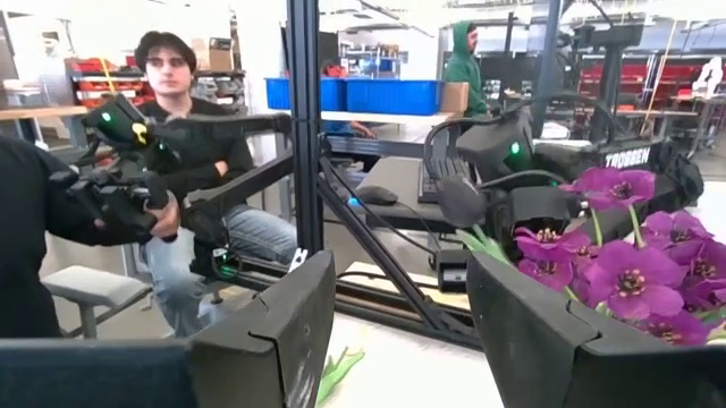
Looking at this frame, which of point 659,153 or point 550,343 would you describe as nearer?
point 550,343

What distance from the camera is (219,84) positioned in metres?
3.415

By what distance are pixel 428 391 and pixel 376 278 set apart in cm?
26.1

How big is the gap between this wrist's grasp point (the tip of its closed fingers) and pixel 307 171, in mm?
446

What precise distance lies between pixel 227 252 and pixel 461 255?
0.515 meters

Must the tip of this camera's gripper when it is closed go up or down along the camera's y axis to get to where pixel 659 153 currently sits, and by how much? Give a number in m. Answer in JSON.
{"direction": "up", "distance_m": 0.090}

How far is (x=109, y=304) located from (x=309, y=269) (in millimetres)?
990

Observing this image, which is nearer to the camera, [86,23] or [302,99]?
[302,99]

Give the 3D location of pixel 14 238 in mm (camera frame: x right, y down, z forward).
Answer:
(-504, 48, 515)

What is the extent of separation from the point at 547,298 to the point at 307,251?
0.535 metres

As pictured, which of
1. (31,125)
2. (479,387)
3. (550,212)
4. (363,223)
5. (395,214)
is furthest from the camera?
(31,125)

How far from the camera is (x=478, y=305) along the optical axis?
0.104 meters

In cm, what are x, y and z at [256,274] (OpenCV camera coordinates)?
(-21.2, 13.4, 69.8)

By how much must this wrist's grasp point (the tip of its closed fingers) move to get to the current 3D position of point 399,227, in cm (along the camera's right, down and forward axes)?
(6.8, 3.6, 78.9)

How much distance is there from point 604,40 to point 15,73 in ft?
9.290

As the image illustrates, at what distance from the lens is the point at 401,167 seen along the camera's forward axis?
1.291 m

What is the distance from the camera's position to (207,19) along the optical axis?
358.6 cm

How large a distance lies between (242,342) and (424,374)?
48.5 cm

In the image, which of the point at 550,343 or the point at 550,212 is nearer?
the point at 550,343

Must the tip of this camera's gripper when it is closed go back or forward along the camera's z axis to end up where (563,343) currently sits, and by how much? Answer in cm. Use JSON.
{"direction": "back", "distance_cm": 4.4}

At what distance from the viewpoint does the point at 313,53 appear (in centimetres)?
48.5

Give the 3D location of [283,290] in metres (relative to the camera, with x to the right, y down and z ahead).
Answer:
(-0.018, 0.018, 0.076)

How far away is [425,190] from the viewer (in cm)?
95.4

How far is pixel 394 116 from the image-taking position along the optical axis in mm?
2180

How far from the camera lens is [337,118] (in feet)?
7.289

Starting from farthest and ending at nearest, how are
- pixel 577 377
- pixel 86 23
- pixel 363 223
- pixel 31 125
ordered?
pixel 86 23, pixel 31 125, pixel 363 223, pixel 577 377

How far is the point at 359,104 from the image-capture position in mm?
2212
